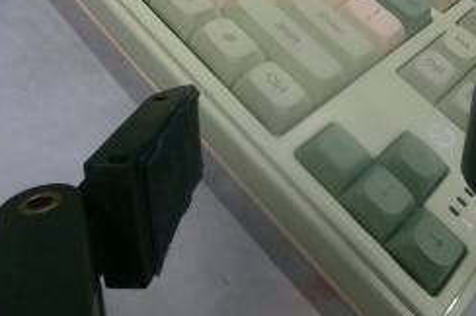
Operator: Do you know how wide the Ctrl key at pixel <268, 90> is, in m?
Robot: Approximately 0.021 metres.
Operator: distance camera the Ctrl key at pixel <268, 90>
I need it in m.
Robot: Its depth is about 0.137 metres.
